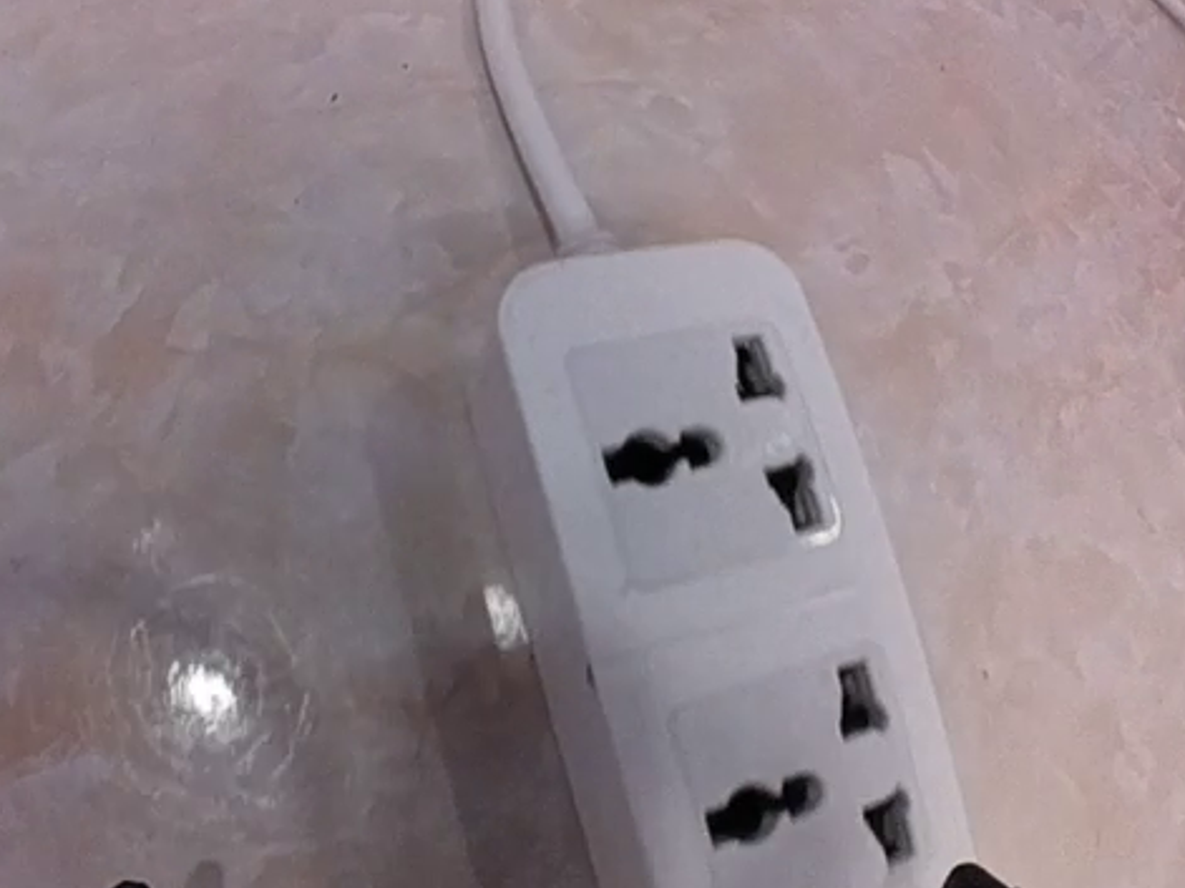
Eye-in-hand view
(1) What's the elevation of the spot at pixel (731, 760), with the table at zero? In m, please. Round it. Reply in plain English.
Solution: Its height is 0.03m.
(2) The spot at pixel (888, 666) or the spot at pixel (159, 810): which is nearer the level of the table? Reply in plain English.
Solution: It's the spot at pixel (159, 810).
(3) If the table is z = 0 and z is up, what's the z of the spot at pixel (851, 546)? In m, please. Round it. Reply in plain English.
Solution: It's 0.03m up.
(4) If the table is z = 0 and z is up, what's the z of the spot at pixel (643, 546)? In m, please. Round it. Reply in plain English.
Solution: It's 0.03m up.
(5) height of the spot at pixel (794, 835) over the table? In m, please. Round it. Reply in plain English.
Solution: Its height is 0.03m.
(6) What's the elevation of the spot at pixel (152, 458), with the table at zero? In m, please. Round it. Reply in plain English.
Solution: Its height is 0.00m.
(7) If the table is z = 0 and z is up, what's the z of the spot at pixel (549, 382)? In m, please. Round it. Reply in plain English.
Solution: It's 0.03m up.
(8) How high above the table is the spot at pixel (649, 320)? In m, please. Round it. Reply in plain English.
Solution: It's 0.03m up.
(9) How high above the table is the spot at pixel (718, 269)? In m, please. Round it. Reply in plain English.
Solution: Its height is 0.03m.
